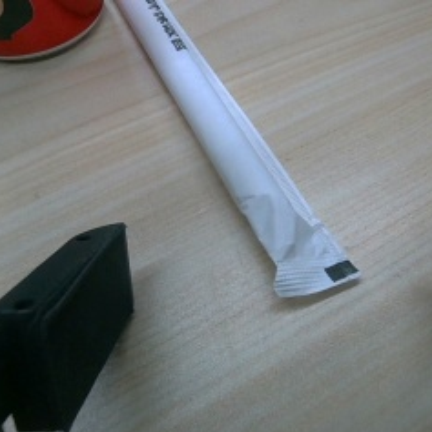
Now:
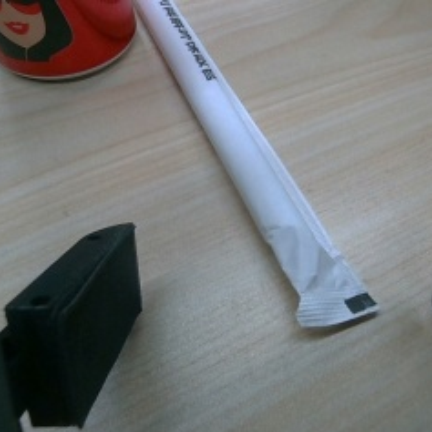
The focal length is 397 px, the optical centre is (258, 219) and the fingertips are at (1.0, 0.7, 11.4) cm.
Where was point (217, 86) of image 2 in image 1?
[188, 56]
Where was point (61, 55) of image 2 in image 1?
[23, 32]
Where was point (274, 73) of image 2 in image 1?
[249, 42]
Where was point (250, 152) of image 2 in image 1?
[224, 122]
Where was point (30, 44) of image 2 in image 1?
out of view
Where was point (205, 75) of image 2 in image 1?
[174, 46]
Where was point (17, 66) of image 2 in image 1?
out of view
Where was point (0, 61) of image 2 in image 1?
out of view
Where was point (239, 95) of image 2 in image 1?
[213, 66]
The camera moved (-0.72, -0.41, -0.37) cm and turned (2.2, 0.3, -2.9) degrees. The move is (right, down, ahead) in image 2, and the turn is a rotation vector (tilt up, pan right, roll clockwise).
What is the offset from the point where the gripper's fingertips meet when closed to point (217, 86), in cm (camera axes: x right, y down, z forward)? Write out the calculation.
In image 1: (188, 56)
Lens distortion: small
Corrected for the turn = (188, 56) rotated by (-2.2, -0.3, 2.9) degrees = (195, 70)
Disparity in x = 195 - 217 = -22 px
Pixels from centre = 195 - 258 = -63 px
Depth = (focal length · move right - pixels from centre · move ahead) / disparity = (397 · (-0.72) - (-63) · (-0.37)) / (-22) = (-285.84 - 23.31) / (-22) = -309.15 / (-22) = 14.1 cm
Right of the camera = (x - centre x) · depth / focal length = (217 - 258) · 14.1 / 397 = -1.5 cm
Down from the camera = (y - centre y) · depth / focal length = (86 - 219) · 14.1 / 397 = -4.7 cm
Offset = (right, down, depth) - fingertips = (-1.5, -4.7, 14.1) - (1.0, 0.7, 11.4) = (-2.5, -5.4, 2.7) cm
Between the fingers? no
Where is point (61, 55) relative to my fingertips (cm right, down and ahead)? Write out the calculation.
In image 1: (23, 32)
Lens distortion: small
Corrected for the turn = (23, 32) rotated by (-2.2, -0.3, 2.9) degrees = (34, 38)
Disparity in x = 34 - 61 = -27 px
Pixels from centre = 34 - 258 = -224 px
Depth = (focal length · move right - pixels from centre · move ahead) / disparity = (397 · (-0.72) - (-224) · (-0.37)) / (-27) = (-285.84 - 82.88) / (-27) = -368.72 / (-27) = 13.7 cm
Right of the camera = (x - centre x) · depth / focal length = (61 - 258) · 13.7 / 397 = -6.8 cm
Down from the camera = (y - centre y) · depth / focal length = (55 - 219) · 13.7 / 397 = -5.7 cm
Offset = (right, down, depth) - fingertips = (-6.8, -5.7, 13.7) - (1.0, 0.7, 11.4) = (-7.8, -6.4, 2.3) cm
Between the fingers? no
